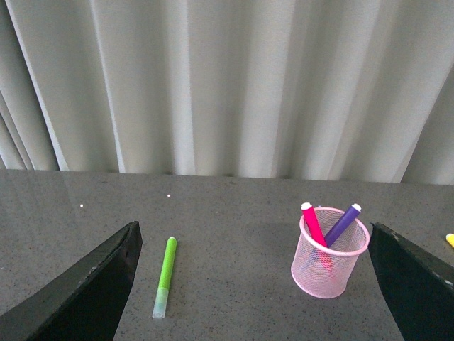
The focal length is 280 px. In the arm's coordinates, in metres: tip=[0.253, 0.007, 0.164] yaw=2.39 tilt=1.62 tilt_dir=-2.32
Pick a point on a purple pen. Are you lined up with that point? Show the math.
Purple pen: pixel (347, 218)
Where the gripper would land if it went straight down: below the picture
Gap right in the picture ≈ 0.147 m
Gap up in the picture ≈ 0.210 m
Picture right, in the arm's axes = (cos(yaw), sin(yaw)) = (cos(2.39), sin(2.39)) = (-0.731, 0.683)
Picture up, in the arm's axes = (-sin(yaw), cos(yaw)) = (-0.683, -0.731)
Move = gap right × picture right + gap up × picture up = 0.147 × (-0.731, 0.683) + 0.210 × (-0.683, -0.731) = (-0.251, -0.053) m
New position = tip + move = (0.253, 0.007) + (-0.251, -0.053) = (0.002, -0.046) m
Distance to move = √((-0.251)² + (-0.053)²) = 0.257 m
Lined up (within 0.02 m)? 0.257 ≥ 0.02, so no
